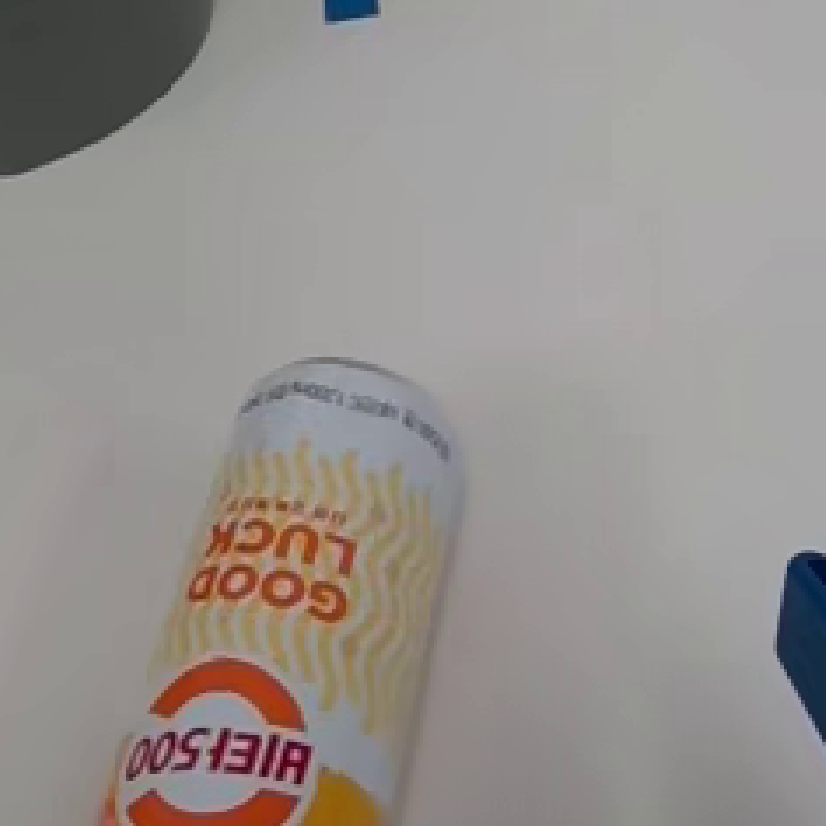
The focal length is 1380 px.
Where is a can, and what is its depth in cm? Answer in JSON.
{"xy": [253, 729], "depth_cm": 24.4}
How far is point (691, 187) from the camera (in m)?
0.39
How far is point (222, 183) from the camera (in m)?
0.43
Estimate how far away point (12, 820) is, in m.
0.29
